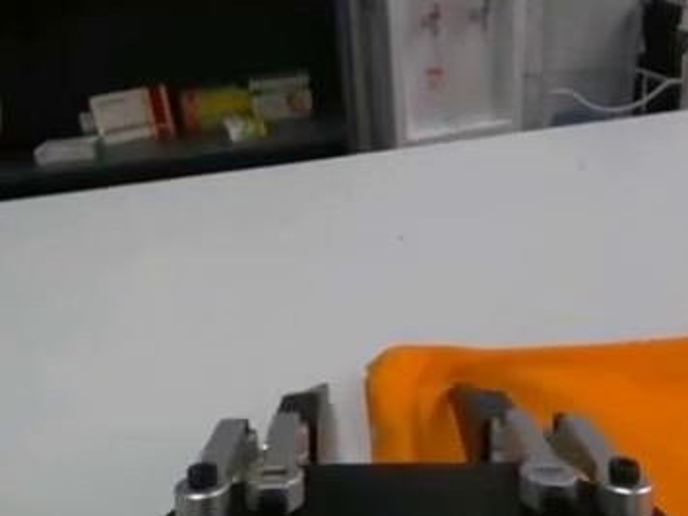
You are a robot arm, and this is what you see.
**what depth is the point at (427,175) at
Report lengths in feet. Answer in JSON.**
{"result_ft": 1.3}

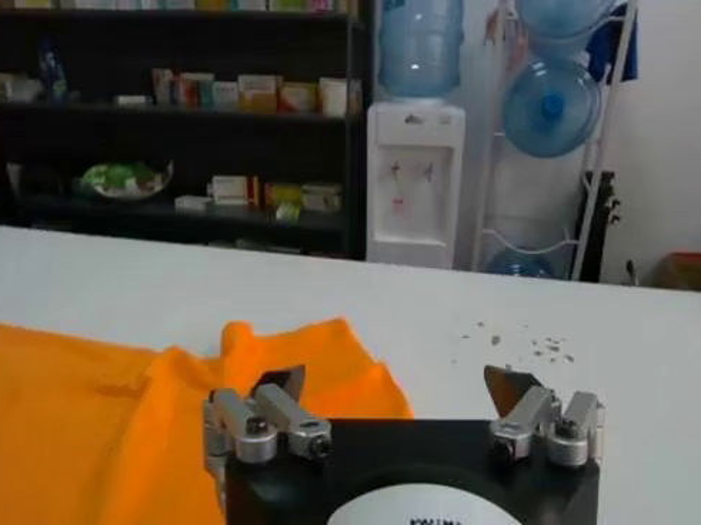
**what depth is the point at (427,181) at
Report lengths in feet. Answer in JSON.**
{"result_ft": 4.9}

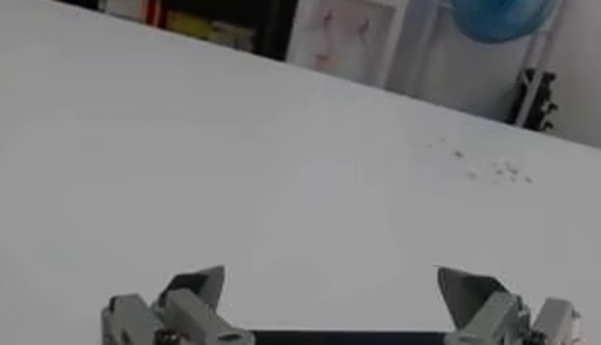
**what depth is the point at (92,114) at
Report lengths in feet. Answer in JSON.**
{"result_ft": 1.5}

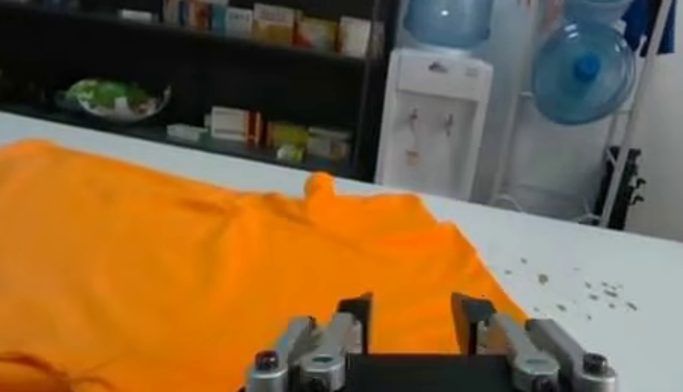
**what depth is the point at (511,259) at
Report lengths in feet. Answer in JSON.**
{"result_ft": 1.4}

